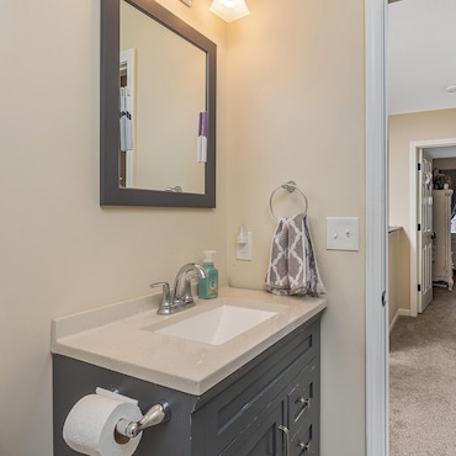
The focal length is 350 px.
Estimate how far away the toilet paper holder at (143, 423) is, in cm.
71.5
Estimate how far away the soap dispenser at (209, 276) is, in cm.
138.7
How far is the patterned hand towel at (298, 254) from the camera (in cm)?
136.1
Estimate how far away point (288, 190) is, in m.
1.436
